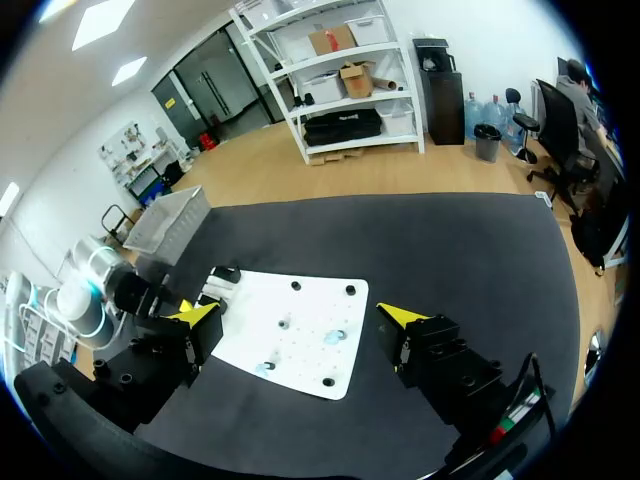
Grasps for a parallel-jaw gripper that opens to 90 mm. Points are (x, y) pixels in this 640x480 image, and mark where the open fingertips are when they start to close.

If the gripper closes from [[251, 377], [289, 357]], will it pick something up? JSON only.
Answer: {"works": true}

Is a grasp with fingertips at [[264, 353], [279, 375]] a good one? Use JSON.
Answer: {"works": true}

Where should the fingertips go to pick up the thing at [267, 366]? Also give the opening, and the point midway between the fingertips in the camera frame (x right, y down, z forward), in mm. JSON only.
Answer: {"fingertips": [[263, 347], [276, 385]], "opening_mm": 58, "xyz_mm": [-47, 172, 232]}

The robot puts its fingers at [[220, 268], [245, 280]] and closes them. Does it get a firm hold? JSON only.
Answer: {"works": true}

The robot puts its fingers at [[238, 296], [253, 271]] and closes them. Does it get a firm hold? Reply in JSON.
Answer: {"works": false, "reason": "misses"}

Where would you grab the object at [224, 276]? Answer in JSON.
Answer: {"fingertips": [[226, 263], [236, 290]]}

